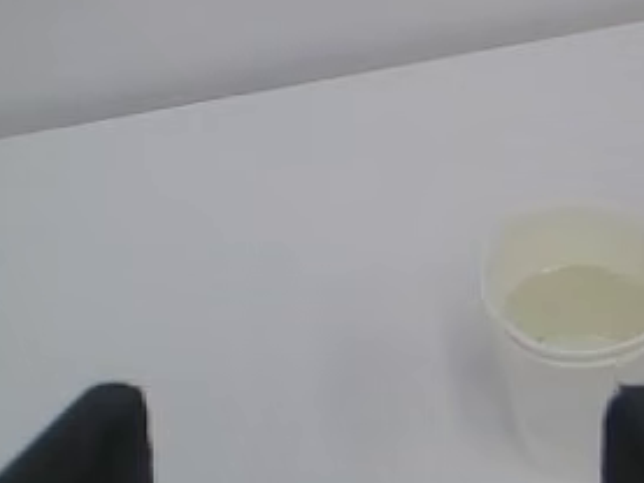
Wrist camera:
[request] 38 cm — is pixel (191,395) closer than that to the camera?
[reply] No
